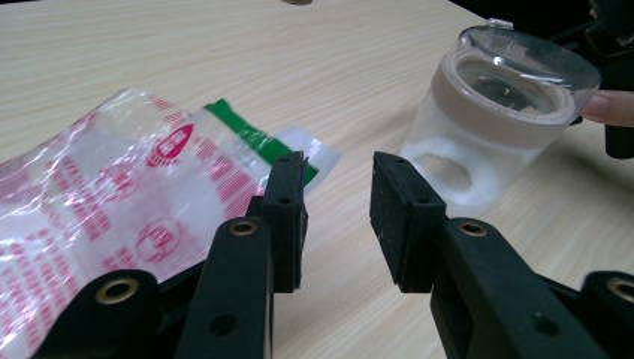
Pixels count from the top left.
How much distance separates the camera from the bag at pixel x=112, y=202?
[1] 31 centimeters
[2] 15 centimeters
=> 2
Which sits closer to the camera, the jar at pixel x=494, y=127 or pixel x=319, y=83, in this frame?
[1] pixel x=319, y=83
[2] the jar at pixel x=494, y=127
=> 2
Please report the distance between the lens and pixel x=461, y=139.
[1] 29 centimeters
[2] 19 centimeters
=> 2
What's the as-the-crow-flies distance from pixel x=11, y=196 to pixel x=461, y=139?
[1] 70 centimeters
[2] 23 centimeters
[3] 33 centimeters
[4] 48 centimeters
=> 2
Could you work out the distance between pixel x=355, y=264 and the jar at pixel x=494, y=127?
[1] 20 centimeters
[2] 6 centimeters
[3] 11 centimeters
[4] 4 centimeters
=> 3
